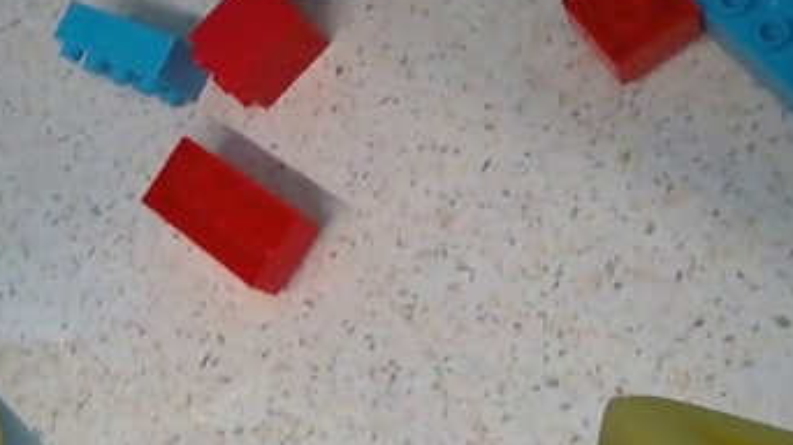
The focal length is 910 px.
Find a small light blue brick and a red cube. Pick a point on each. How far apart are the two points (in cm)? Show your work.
Small light blue brick: at (121, 49), depth ≈ 37.7 cm
Red cube: at (256, 38), depth ≈ 35.0 cm
Gap across the image ≈ 5.7 cm
Depth gap = 37.7 - 35.0 = 2.7 cm
Straight-line distance = √(gap across the image² + depth gap²) = √(5.7² + 2.7²) = 6.3 cm
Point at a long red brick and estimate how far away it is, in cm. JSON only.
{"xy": [228, 214], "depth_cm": 33.6}
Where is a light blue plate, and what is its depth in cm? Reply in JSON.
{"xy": [782, 15], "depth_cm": 27.9}
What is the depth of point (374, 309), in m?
0.324
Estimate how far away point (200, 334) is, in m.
0.351
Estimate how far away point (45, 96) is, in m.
0.429
